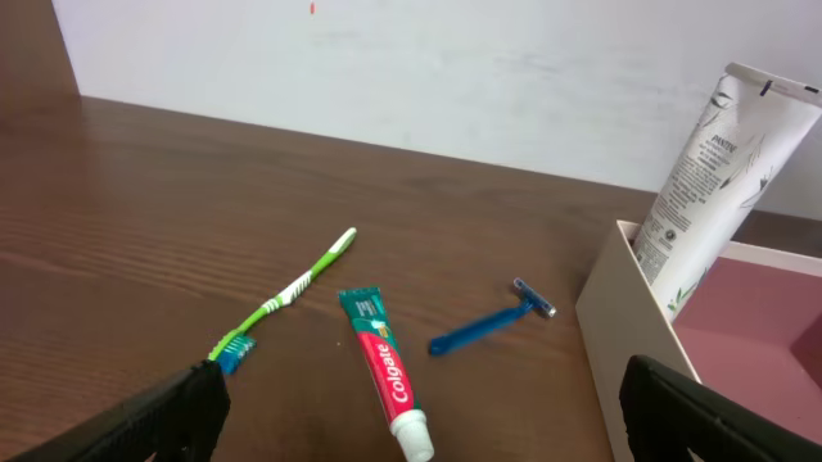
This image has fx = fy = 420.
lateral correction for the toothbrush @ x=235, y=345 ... left 11.9 cm
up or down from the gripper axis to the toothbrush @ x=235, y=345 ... down
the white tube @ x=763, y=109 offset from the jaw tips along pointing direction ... 16.6 cm
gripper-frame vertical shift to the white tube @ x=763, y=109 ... up 3.2 cm
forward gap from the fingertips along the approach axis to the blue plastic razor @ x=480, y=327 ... 18.9 cm
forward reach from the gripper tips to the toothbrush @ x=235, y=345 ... 14.4 cm
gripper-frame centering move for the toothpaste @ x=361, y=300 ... left 4.1 cm / down 11.8 cm
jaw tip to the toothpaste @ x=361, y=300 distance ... 23.3 cm
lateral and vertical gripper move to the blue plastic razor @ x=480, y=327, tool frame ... right 5.2 cm / down 13.8 cm
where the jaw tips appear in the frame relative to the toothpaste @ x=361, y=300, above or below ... below
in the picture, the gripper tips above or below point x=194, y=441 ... above
